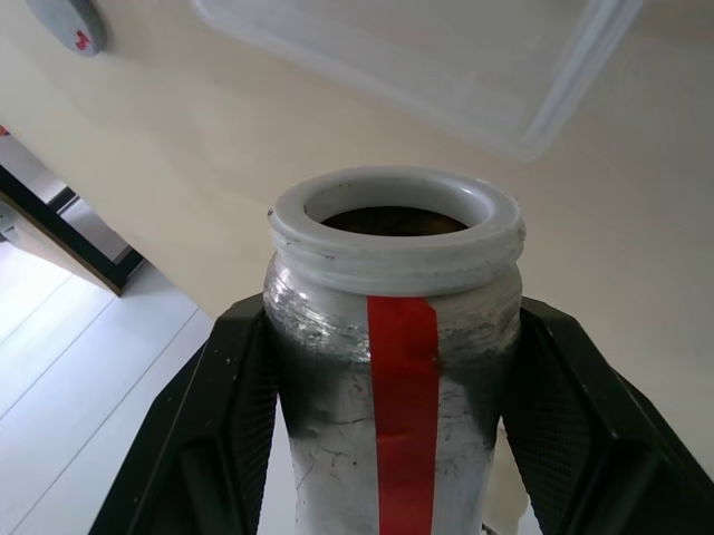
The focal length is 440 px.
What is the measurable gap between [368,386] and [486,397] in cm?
2.2

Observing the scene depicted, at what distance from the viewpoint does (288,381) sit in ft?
0.261

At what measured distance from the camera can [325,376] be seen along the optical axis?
0.234 ft

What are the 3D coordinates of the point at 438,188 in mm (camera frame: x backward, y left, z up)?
(-82, -15, 15)

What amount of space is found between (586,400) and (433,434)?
0.081 feet

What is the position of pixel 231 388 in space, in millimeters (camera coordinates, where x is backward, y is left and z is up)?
(-65, 18, -18)

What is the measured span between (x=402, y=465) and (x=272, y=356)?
30mm

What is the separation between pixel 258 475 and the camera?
7.6 cm

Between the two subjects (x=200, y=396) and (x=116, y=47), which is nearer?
(x=200, y=396)

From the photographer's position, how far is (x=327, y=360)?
70 mm

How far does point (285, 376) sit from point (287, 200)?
0.105 ft

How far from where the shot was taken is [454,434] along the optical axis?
7.5 cm

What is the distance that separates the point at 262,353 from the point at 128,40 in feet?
1.191

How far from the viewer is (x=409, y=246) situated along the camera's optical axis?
0.061 m

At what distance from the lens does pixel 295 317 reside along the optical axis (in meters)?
0.071

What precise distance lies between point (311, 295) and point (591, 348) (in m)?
0.046

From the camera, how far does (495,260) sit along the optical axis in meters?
0.066

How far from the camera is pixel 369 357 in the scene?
0.066 m

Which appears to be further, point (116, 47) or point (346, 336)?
point (116, 47)

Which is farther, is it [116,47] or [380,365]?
[116,47]

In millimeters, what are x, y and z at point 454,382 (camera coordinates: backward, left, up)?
(-69, -15, -18)
